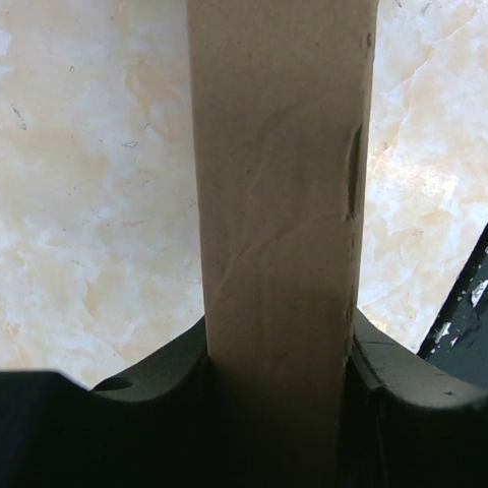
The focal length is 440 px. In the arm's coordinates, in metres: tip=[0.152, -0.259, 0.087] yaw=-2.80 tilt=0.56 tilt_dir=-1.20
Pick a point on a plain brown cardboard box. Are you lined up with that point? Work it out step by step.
Plain brown cardboard box: pixel (282, 51)
Where the gripper would land: (284, 301)
Offset right in the image ≈ 0.000 m
Offset up in the image ≈ 0.072 m
Image right, in the arm's axes = (cos(yaw), sin(yaw)) = (cos(-2.80), sin(-2.80)) = (-0.942, -0.335)
Image up, in the arm's axes = (-sin(yaw), cos(yaw)) = (0.335, -0.942)
Move = offset right · image right + offset up · image up = 0.000 · (-0.942, -0.335) + 0.072 · (0.335, -0.942) = (0.024, -0.068) m
Goal = tip + move = (0.152, -0.259) + (0.024, -0.068) = (0.176, -0.327) m
Distance to move = √(0.024² + (-0.068)²) = 0.072 m
Lined up (within 0.02 m)? 0.072 ≥ 0.02, so no
